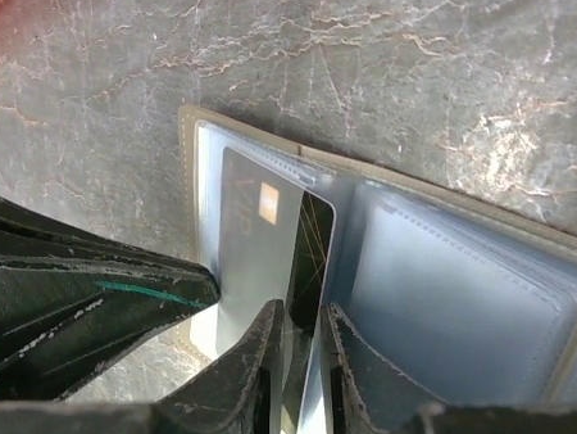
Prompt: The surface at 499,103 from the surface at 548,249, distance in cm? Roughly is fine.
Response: Roughly 3cm in a straight line.

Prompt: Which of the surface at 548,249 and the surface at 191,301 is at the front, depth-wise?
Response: The surface at 548,249 is closer to the camera.

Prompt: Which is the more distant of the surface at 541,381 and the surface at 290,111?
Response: I'd go with the surface at 290,111.

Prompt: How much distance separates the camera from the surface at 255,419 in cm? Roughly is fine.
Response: Roughly 7cm.

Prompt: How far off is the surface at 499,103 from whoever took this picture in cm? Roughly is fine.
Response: Roughly 11cm.

